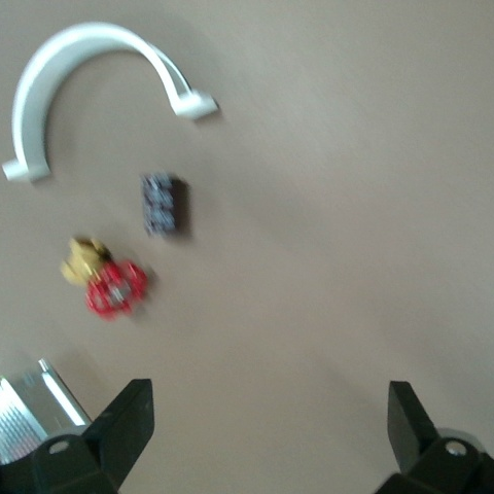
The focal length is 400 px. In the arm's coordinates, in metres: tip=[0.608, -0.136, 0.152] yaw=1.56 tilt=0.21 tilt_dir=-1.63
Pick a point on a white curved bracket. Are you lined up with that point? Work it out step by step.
White curved bracket: pixel (78, 43)
Going straight down, the gripper lands at: (325, 313)
Offset right in the image ≈ -0.199 m
Offset up in the image ≈ 0.222 m
Image right, in the arm's axes = (cos(yaw), sin(yaw)) = (cos(1.56), sin(1.56)) = (0.011, 1.000)
Image up, in the arm's axes = (-sin(yaw), cos(yaw)) = (-1.000, 0.011)
Move = offset right × image right + offset up × image up = -0.199 × (0.011, 1.000) + 0.222 × (-1.000, 0.011) = (-0.224, -0.197) m
New position = tip + move = (0.608, -0.136) + (-0.224, -0.197) = (0.384, -0.333) m
Length of the move = √((-0.224)² + (-0.197)²) = 0.298 m
Lined up (within 0.02 m)? 0.298 ≥ 0.02, so no
